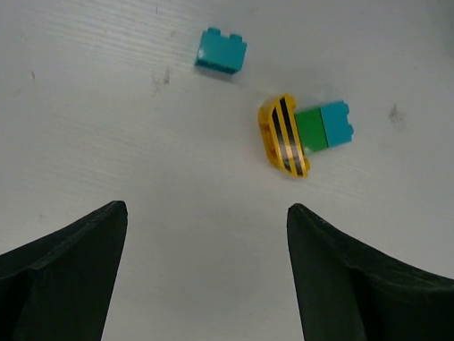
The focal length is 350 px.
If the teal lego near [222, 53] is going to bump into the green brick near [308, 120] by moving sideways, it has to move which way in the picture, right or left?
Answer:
right
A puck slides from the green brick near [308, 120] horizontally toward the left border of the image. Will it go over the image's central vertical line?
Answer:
yes
